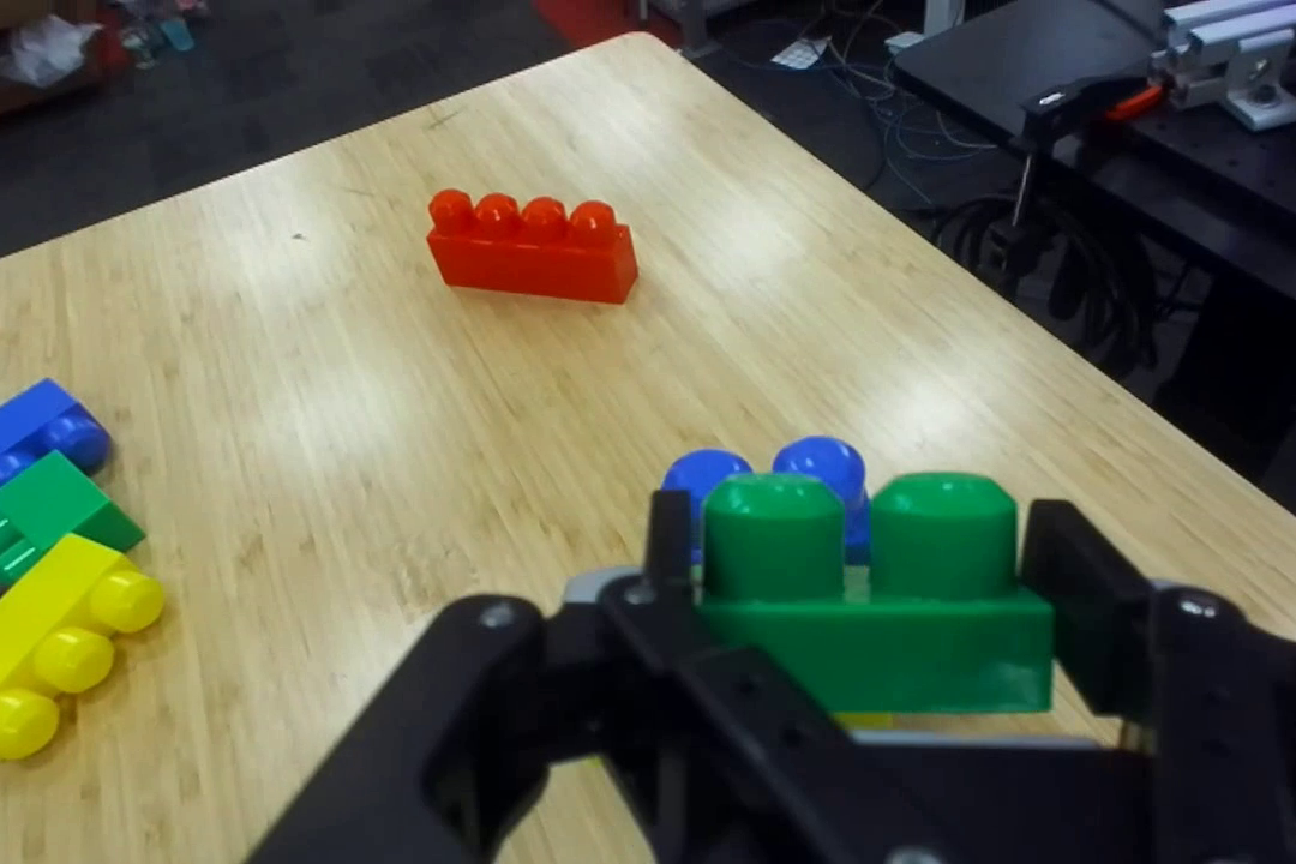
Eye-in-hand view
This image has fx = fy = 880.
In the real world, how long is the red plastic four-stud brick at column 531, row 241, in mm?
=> 135 mm
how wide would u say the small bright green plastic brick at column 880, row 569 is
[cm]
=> 2.5 cm
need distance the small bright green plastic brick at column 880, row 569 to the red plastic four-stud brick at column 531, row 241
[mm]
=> 434 mm
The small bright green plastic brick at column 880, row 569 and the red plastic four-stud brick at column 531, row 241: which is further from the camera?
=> the red plastic four-stud brick
